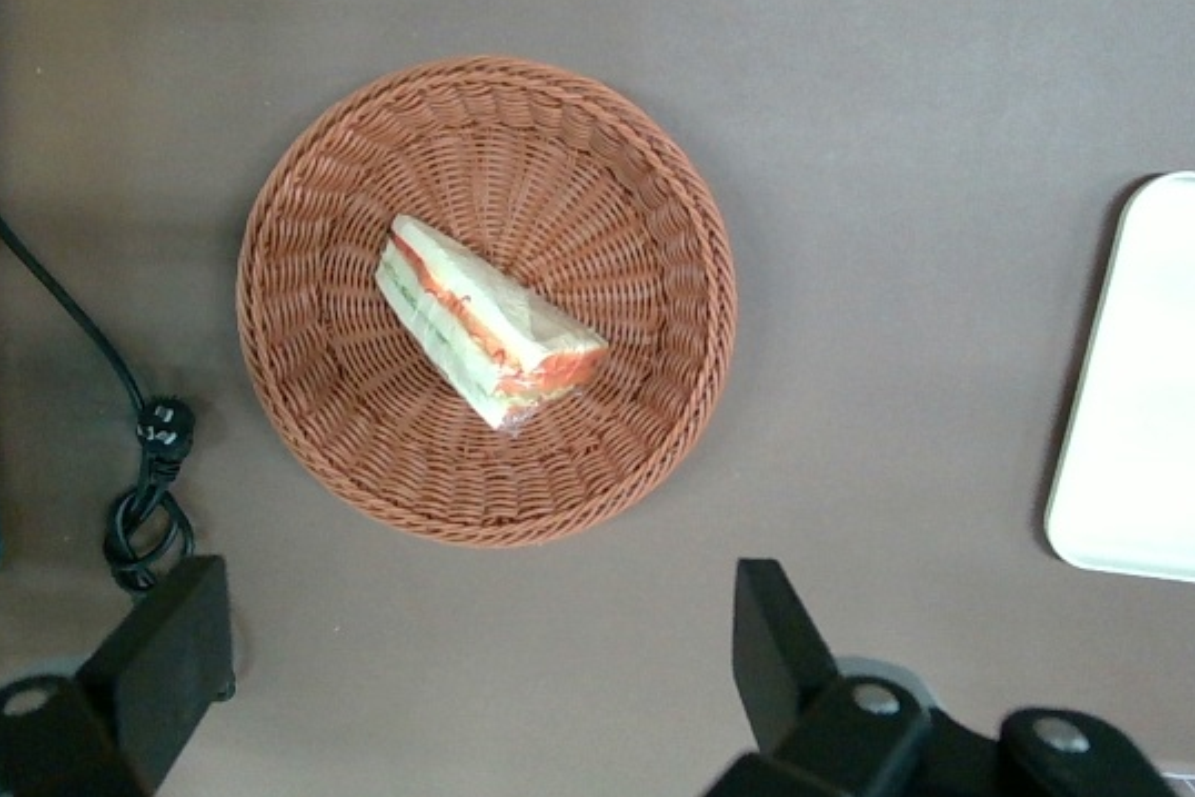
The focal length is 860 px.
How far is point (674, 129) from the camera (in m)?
0.54
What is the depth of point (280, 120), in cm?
54.4
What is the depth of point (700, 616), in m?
0.60
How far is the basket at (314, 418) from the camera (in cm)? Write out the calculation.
Actual span ≈ 29.3 cm
Edges: (236, 301), (734, 301)
Span in the image = 734 − 236 = 498 px
Depth = focal length × actual span ÷ span in the image = 860 × 29.3 ÷ 498 = 50.6 cm
